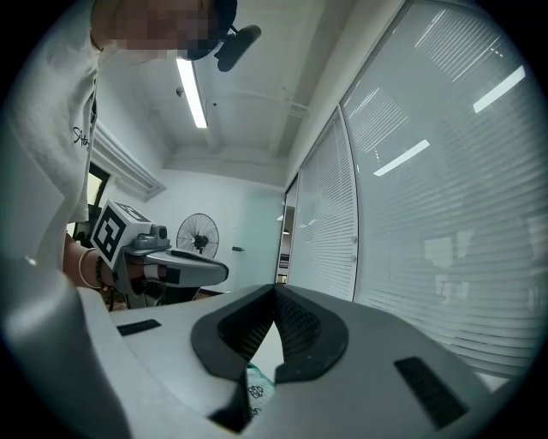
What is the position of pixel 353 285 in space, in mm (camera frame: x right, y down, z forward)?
(377, 311, 538)

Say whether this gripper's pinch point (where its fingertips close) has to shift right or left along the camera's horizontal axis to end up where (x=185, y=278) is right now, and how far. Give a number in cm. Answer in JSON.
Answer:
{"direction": "left", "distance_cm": 9.3}

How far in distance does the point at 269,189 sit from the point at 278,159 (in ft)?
2.838

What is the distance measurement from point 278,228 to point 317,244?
155.7 cm

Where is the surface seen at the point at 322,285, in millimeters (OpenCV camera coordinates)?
(322, 441, 812)

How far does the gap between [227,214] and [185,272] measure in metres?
2.469

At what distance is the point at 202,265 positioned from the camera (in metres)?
0.133

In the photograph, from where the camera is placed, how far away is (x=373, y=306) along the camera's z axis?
0.400m

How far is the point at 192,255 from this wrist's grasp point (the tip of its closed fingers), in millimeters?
140

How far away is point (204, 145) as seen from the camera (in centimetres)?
272.9

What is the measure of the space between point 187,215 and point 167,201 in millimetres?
640

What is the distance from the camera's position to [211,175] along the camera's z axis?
8.445 ft

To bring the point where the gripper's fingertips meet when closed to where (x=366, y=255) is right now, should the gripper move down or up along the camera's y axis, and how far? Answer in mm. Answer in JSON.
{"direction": "down", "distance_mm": 108}

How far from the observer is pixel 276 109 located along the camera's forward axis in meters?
1.895

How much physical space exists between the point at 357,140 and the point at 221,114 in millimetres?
2555

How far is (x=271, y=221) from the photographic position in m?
2.552

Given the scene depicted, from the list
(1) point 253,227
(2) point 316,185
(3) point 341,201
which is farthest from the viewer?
(1) point 253,227

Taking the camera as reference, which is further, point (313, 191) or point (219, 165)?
point (219, 165)

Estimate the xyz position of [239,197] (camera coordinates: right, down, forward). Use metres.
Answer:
(-0.730, -0.471, 2.556)

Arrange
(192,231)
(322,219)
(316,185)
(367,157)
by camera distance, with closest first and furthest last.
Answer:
(367,157)
(322,219)
(316,185)
(192,231)

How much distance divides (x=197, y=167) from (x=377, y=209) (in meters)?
3.263

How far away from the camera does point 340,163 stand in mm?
859

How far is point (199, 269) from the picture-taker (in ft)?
0.424

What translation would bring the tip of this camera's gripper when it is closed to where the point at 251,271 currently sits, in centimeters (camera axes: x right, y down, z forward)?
(-43.9, 88.3, 219.3)

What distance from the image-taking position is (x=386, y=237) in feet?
1.408

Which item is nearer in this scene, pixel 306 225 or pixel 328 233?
pixel 328 233

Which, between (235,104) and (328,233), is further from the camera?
(235,104)
